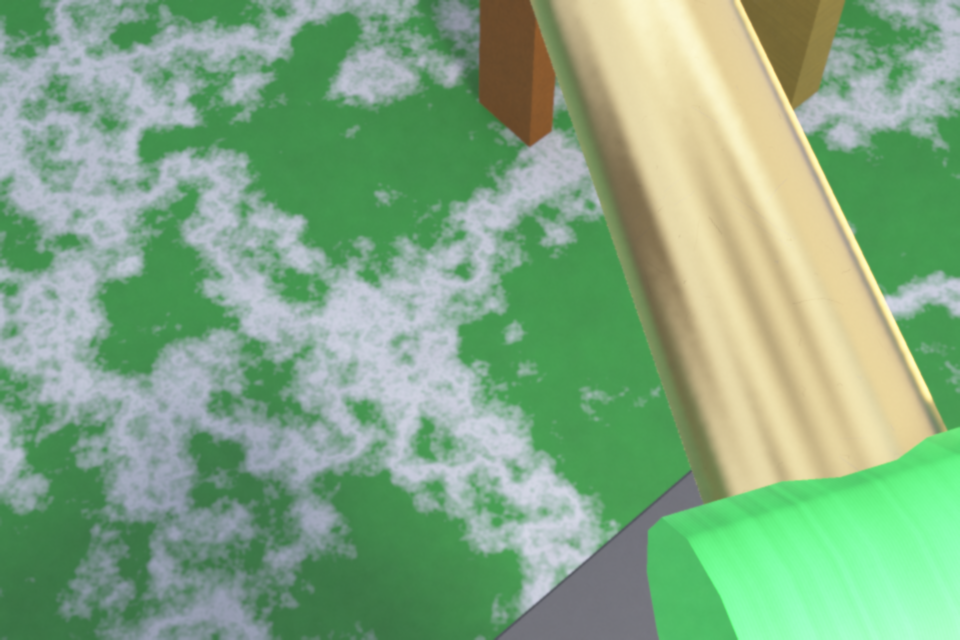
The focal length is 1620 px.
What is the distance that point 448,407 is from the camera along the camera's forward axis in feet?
6.227

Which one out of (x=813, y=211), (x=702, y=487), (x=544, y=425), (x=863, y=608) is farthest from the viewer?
(x=544, y=425)

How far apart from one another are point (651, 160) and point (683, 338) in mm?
50

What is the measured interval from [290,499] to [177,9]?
747 mm

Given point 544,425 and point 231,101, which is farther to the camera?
point 231,101

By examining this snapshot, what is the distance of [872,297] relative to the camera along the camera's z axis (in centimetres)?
35.5

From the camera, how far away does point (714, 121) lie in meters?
0.383

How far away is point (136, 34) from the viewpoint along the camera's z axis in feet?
7.135

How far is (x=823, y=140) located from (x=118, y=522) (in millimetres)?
1004

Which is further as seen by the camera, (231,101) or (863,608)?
(231,101)

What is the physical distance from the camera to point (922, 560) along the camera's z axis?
292 mm

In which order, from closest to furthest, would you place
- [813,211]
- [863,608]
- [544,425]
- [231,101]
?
1. [863,608]
2. [813,211]
3. [544,425]
4. [231,101]

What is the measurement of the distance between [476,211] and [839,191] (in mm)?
461

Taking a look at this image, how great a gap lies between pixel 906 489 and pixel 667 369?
0.073 meters

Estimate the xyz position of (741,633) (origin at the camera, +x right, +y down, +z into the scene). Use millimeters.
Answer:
(46, 55, 285)

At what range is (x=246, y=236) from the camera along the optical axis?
2.016 m

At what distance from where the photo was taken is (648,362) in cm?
192.8

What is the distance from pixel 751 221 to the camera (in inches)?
14.20

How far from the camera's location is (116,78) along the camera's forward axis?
2.138 m

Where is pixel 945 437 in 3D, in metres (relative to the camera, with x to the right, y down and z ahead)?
(0.093, 0.023, 0.322)

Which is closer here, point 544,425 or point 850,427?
point 850,427

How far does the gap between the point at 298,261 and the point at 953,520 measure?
68.24 inches

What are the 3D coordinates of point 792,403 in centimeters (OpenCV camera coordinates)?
(6.3, 1.7, 32.8)
